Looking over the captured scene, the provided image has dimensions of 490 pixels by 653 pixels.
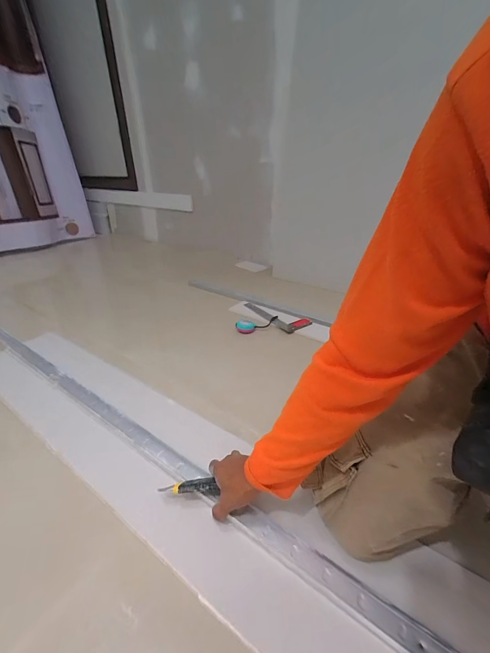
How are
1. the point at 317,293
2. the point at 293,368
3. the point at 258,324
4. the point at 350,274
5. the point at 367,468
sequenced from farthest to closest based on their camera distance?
the point at 350,274 > the point at 317,293 > the point at 258,324 > the point at 293,368 > the point at 367,468

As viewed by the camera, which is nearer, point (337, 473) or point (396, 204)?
point (396, 204)

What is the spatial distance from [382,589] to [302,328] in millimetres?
762

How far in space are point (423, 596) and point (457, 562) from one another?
0.09m

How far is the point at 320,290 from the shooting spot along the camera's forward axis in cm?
150.0

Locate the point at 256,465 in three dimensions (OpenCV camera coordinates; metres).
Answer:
(0.017, 0.204, 0.421)

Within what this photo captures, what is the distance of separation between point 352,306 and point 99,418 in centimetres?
65.5

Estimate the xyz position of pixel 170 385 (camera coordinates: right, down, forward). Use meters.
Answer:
(-0.214, 0.168, 0.821)

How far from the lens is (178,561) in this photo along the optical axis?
45.6 cm

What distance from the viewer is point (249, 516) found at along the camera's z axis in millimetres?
490

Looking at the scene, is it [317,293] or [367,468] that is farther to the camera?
[317,293]

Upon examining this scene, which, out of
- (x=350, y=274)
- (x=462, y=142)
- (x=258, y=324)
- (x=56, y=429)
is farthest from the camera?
(x=350, y=274)

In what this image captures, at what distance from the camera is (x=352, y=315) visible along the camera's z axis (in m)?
0.29

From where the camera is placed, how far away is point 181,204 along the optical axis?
2.22 meters

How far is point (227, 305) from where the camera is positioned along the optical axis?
4.229 feet

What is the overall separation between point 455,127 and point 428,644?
1.821 feet

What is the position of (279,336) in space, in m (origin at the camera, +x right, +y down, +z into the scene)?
(0.125, 0.036, 1.052)

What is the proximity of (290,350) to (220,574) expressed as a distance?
64.7 cm

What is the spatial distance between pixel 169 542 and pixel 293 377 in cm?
52.3

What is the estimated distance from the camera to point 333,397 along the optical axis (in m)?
0.33

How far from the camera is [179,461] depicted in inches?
22.90

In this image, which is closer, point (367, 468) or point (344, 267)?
point (367, 468)

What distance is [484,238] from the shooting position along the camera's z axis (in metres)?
0.18
